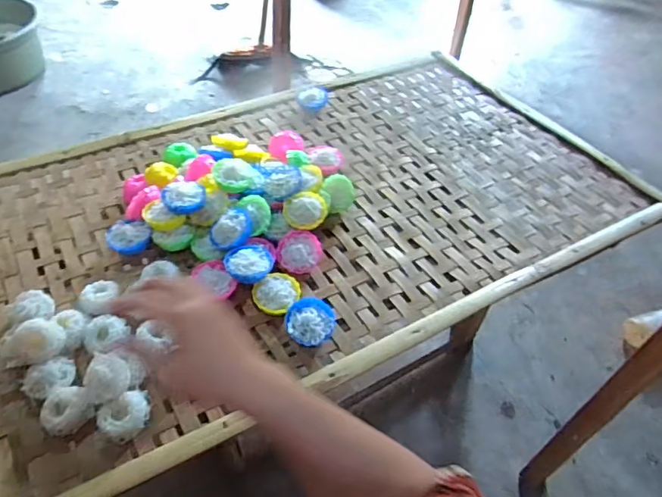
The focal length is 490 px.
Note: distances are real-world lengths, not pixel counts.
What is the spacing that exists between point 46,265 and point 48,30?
1.530 meters

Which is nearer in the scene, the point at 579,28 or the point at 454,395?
the point at 454,395

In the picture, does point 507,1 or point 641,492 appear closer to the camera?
point 641,492

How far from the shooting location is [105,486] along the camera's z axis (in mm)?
499

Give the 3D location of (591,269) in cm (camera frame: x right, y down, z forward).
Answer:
(60.5, 4.8, 112.9)

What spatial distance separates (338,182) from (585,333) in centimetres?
63.1

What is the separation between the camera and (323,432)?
388mm

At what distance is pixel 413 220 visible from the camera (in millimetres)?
783

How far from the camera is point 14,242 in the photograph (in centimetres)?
71.8

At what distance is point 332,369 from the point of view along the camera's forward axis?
0.597 metres

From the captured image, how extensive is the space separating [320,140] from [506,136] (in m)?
0.358

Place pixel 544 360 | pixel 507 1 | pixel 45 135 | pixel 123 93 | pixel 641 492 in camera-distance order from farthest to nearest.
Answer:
1. pixel 507 1
2. pixel 123 93
3. pixel 45 135
4. pixel 544 360
5. pixel 641 492

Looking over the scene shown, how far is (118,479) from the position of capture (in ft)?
1.650

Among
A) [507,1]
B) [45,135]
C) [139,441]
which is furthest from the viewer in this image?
[507,1]

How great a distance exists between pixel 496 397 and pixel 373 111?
23.94 inches

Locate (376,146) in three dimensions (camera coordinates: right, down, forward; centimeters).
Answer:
(8.5, -18.9, 90.3)

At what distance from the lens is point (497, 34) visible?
6.437 feet

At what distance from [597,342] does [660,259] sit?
0.292 m

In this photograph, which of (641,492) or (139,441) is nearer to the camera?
(139,441)

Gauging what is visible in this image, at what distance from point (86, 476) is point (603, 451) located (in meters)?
0.812

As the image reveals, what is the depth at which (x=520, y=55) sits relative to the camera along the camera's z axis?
6.089 feet

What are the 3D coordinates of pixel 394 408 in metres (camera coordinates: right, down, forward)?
(0.118, 0.298, 0.906)

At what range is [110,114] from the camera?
4.929 ft
